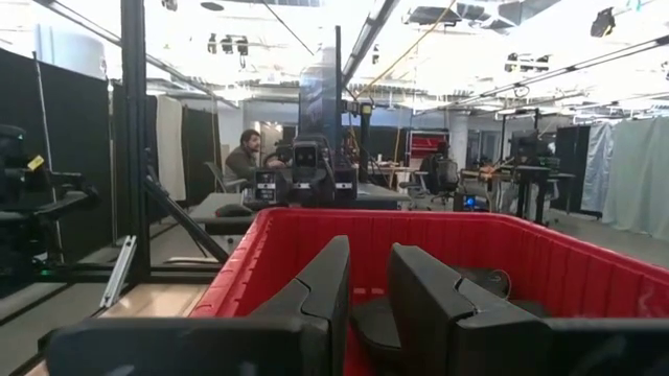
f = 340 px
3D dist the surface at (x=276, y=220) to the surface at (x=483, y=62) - 232.4 inches
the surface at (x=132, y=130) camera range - 27.3 inches
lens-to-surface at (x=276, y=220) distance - 21.6 inches
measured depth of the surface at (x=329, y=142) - 44.4 inches
